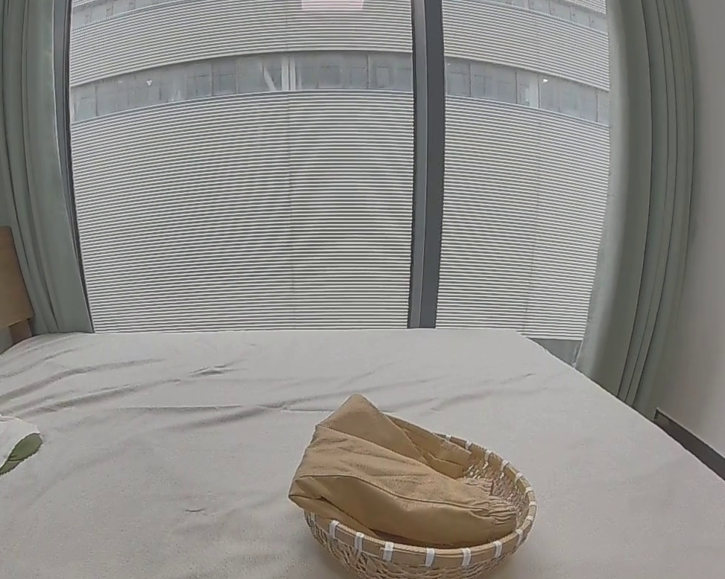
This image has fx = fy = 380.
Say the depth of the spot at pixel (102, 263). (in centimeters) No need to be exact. 141 cm.
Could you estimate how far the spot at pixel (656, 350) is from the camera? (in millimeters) 1390 mm.
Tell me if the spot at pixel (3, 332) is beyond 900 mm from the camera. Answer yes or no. Yes.
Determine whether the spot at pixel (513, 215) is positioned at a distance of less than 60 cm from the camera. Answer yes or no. No.
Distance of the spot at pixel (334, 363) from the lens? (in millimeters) 1015 mm.
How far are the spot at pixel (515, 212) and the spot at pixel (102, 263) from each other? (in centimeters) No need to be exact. 164 cm.
